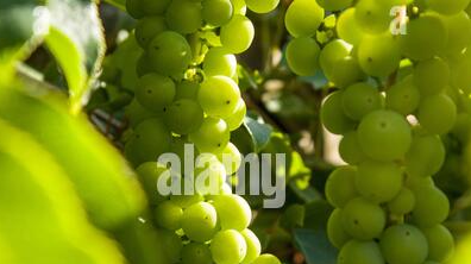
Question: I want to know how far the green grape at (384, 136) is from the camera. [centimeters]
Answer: Estimated at 37.6 centimeters.

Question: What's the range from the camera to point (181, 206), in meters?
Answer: The depth is 0.403 meters.

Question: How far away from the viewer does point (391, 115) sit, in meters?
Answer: 0.380 meters.

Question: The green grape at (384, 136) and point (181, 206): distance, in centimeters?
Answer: My estimate is 7.0 centimeters.

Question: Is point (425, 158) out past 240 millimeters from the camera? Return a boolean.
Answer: true

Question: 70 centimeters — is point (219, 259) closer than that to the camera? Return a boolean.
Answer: true

